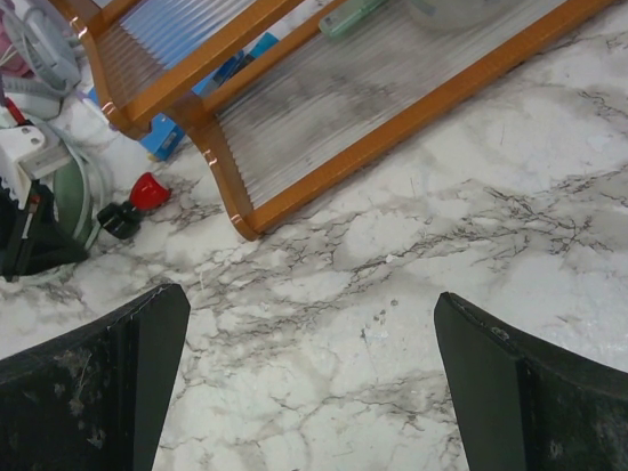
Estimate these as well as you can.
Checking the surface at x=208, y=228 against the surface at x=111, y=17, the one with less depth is the surface at x=111, y=17.
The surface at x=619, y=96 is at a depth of 0.33 m.
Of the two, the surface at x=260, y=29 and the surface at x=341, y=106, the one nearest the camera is the surface at x=260, y=29.
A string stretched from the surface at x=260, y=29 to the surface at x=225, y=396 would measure 0.30 m.
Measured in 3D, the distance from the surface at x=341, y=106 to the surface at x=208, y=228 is 0.18 m.
